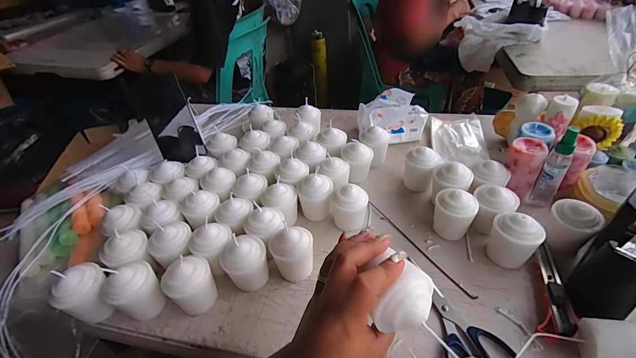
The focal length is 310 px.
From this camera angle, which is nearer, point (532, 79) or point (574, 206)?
point (574, 206)

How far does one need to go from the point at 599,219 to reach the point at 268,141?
1.691 ft

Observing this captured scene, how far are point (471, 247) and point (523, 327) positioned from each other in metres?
0.118

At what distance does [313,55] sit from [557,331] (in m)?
2.041

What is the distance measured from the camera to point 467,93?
1.401 meters

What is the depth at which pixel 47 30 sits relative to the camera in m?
1.546

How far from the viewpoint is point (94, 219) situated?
50.1cm

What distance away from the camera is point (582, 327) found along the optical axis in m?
0.337

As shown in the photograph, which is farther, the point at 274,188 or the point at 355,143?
the point at 355,143

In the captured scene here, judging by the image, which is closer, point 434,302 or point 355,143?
point 434,302

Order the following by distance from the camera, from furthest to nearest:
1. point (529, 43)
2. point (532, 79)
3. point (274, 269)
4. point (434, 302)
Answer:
point (529, 43) > point (532, 79) > point (274, 269) > point (434, 302)

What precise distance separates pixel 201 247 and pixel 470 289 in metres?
0.355

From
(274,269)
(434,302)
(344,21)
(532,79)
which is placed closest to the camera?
(434,302)

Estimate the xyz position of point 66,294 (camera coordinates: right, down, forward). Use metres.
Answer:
(-0.295, 0.135, 0.367)

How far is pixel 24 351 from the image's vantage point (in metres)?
0.480

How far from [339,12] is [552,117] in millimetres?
1732

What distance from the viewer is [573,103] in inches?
20.83

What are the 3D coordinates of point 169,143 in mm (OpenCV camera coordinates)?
(-273, -65, 576)

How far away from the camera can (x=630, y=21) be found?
0.512m

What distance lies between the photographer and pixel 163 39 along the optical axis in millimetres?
1481

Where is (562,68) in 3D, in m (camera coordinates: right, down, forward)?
(0.681, -0.308, 0.874)

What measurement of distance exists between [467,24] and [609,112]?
76.1cm

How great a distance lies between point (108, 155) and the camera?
0.612 metres
